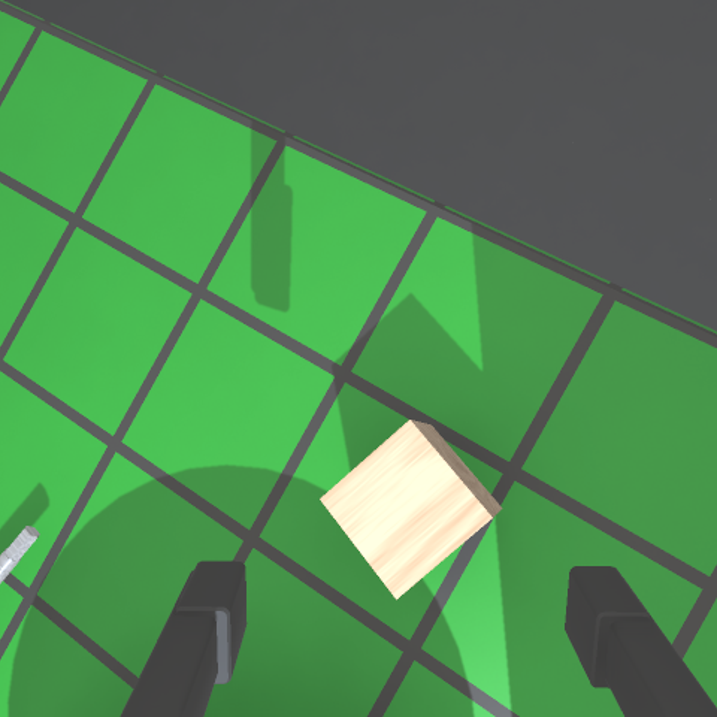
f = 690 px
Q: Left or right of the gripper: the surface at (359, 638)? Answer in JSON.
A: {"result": "left"}
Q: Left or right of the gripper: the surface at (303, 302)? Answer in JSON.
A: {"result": "left"}
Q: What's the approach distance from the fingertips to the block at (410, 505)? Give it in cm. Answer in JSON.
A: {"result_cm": 2.9}
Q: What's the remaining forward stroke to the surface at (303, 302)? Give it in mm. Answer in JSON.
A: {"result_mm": 86}
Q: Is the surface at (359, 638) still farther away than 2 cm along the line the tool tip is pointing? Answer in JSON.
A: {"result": true}
